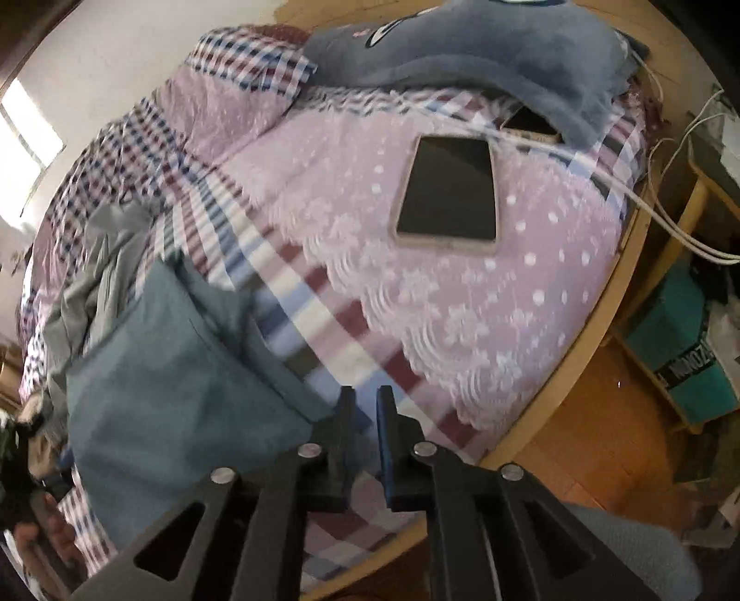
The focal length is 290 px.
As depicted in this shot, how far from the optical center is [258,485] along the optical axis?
0.07 metres

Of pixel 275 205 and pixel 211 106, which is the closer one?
pixel 275 205

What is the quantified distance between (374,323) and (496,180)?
16.9cm

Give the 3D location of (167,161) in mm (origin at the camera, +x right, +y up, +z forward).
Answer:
(-514, 416, 519)

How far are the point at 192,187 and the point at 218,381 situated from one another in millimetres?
559

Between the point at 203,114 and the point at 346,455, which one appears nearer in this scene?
the point at 346,455

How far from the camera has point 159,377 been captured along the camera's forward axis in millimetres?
200

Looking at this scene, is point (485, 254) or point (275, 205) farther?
point (275, 205)

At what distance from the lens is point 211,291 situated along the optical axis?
0.23 meters

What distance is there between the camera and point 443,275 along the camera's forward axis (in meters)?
0.18

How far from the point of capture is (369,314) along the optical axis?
18.6 cm

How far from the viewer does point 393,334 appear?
0.17 meters

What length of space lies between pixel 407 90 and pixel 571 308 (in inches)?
17.97

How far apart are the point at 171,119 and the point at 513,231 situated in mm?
970

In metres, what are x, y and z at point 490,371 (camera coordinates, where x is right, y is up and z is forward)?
(0.075, -0.030, 0.155)

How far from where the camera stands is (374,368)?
0.17 m

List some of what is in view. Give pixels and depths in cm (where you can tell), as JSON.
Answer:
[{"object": "blue plush toy", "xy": [486, 41]}, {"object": "lilac lace cover", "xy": [486, 296]}, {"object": "white cable", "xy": [615, 184]}, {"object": "phone", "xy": [448, 194], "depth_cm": 21.2}]

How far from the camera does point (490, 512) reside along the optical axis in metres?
0.06
